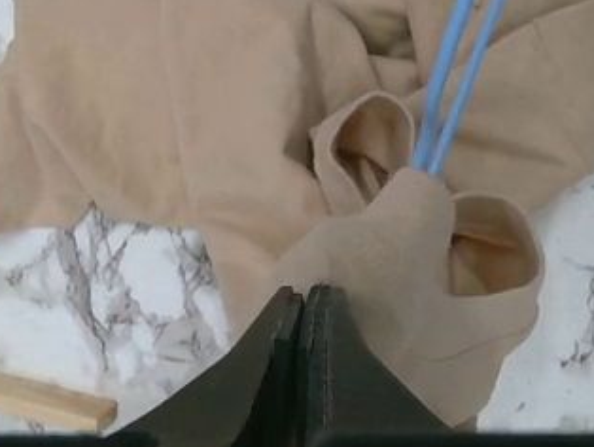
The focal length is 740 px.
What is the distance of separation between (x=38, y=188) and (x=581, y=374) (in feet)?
1.040

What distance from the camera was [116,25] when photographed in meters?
0.385

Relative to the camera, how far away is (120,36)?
0.387 metres

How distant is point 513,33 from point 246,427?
0.282m

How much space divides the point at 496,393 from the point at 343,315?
296 millimetres

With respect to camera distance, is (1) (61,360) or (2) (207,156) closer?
(2) (207,156)

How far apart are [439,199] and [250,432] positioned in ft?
0.387

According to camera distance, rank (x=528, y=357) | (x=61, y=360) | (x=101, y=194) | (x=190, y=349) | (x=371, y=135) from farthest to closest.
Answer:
(x=61, y=360) > (x=190, y=349) > (x=101, y=194) > (x=528, y=357) > (x=371, y=135)

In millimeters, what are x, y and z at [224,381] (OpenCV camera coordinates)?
(-9, 20, 95)

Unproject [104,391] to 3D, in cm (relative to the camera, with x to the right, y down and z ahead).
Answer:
(-11.8, 10.3, 46.5)

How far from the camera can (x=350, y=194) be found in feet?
0.987

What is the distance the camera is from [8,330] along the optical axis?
1.567 feet

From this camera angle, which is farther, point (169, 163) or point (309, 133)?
point (169, 163)

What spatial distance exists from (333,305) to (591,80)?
0.242 m

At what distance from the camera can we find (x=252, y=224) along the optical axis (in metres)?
0.327

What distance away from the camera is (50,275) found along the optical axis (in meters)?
0.461

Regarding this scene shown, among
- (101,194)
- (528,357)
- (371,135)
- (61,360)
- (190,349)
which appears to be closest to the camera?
(371,135)

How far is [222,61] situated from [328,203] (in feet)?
0.260

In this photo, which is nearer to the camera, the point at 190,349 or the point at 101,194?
the point at 101,194

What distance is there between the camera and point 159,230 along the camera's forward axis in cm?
43.3

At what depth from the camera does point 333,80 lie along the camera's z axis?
336 millimetres

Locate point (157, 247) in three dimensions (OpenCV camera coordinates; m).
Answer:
(-0.080, 0.014, 0.435)

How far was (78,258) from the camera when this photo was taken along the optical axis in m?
0.452
